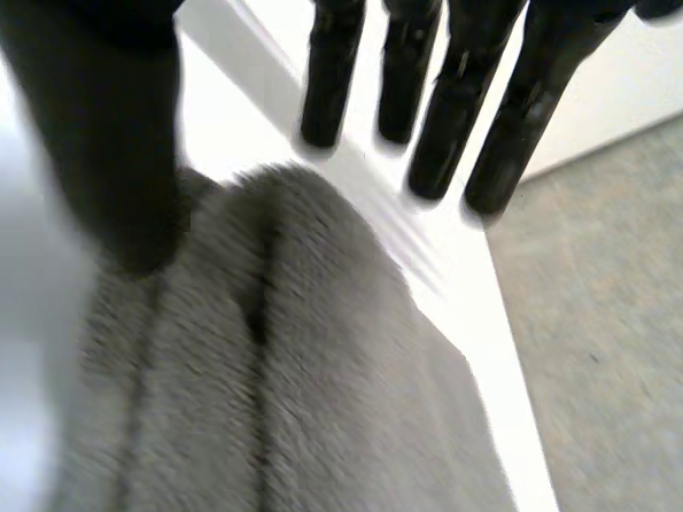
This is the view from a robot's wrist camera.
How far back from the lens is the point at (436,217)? I'd say 24.5 inches.
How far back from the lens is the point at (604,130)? I'd say 30.0 inches.
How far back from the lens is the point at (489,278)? I'd say 29.1 inches.
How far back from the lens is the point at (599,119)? I'd say 29.5 inches.
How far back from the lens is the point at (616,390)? I'd say 23.6 inches.
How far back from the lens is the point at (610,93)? I'd say 28.3 inches.
